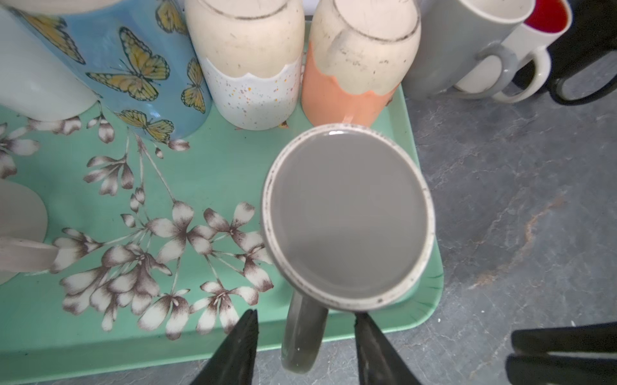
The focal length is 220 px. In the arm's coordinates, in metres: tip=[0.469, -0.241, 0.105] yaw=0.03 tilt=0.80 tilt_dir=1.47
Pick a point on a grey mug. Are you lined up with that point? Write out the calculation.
Grey mug: pixel (466, 27)
Going straight down, the gripper lands at: (291, 294)
Offset right in the picture ≈ 0.131 m
Offset up in the picture ≈ 0.192 m
Picture right, in the arm's axes = (cos(yaw), sin(yaw)) = (cos(0.03), sin(0.03)) = (1.000, 0.030)
Picture up, in the arm's axes = (-sin(yaw), cos(yaw)) = (-0.030, 1.000)
Move = offset right × picture right + offset up × picture up = 0.131 × (1.000, 0.030) + 0.192 × (-0.030, 1.000) = (0.125, 0.196) m
New position = tip + move = (0.469, -0.241) + (0.125, 0.196) = (0.594, -0.045) m
Distance to move = √(0.125² + 0.196²) = 0.232 m
Lined up (within 0.02 m)? 0.232 ≥ 0.02, so no
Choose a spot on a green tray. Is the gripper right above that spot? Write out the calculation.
Green tray: pixel (54, 344)
Going straight down, the gripper lands at: (291, 294)
Offset right in the picture ≈ -0.171 m
Offset up in the picture ≈ -0.029 m
Picture right, in the arm's axes = (cos(yaw), sin(yaw)) = (cos(0.03), sin(0.03)) = (1.000, 0.030)
Picture up, in the arm's axes = (-sin(yaw), cos(yaw)) = (-0.030, 1.000)
Move = offset right × picture right + offset up × picture up = -0.171 × (1.000, 0.030) + (-0.029) × (-0.030, 1.000) = (-0.170, -0.034) m
New position = tip + move = (0.469, -0.241) + (-0.170, -0.034) = (0.299, -0.275) m
Distance to move = √((-0.170)² + (-0.034)²) = 0.173 m
Lined up (within 0.02 m)? 0.173 ≥ 0.02, so no
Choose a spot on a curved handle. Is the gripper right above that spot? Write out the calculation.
Curved handle: pixel (540, 56)
Going straight down, the gripper lands at: (291, 294)
Offset right in the picture ≈ 0.238 m
Offset up in the picture ≈ 0.206 m
Picture right, in the arm's axes = (cos(yaw), sin(yaw)) = (cos(0.03), sin(0.03)) = (1.000, 0.030)
Picture up, in the arm's axes = (-sin(yaw), cos(yaw)) = (-0.030, 1.000)
Move = offset right × picture right + offset up × picture up = 0.238 × (1.000, 0.030) + 0.206 × (-0.030, 1.000) = (0.232, 0.213) m
New position = tip + move = (0.469, -0.241) + (0.232, 0.213) = (0.701, -0.028) m
Distance to move = √(0.232² + 0.213²) = 0.315 m
Lined up (within 0.02 m)? 0.315 ≥ 0.02, so no
